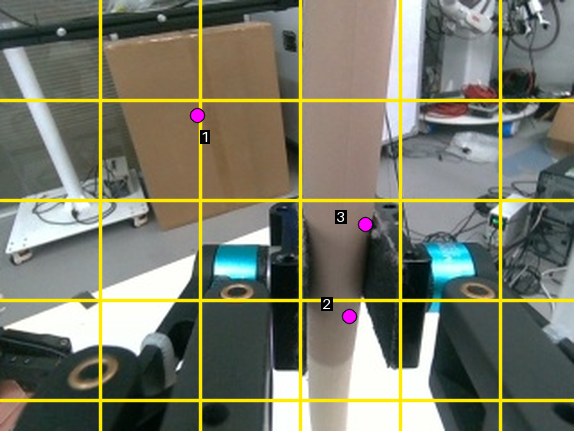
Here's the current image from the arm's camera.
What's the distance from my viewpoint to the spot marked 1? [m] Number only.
1.88
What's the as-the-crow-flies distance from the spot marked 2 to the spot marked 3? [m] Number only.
0.03
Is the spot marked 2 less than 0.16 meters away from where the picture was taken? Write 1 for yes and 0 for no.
1
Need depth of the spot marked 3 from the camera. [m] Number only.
0.09
